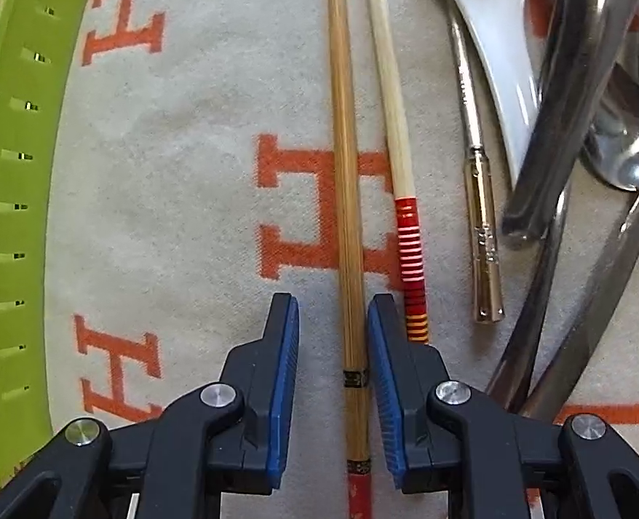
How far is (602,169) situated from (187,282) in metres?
0.137

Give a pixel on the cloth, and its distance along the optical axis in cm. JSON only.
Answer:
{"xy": [192, 111], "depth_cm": 14.5}

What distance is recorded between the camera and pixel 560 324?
116 millimetres

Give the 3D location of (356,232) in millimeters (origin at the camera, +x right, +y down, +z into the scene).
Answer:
(11, -8, 130)

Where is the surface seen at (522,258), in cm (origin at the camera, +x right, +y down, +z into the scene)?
(5.7, 0.1, 11.8)

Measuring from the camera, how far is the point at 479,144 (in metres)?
0.117

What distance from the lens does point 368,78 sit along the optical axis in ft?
0.416

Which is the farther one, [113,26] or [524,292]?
[113,26]

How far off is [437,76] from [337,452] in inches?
4.85

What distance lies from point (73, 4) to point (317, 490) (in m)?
0.220

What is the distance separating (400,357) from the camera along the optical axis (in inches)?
3.83

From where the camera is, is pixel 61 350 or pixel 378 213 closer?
pixel 378 213

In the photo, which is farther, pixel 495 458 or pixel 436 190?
pixel 436 190

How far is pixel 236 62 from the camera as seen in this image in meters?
0.139

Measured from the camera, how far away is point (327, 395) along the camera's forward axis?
13.9 centimetres

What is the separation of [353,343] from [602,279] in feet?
0.247

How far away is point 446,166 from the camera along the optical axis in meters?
0.123

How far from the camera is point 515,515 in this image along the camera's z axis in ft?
0.176
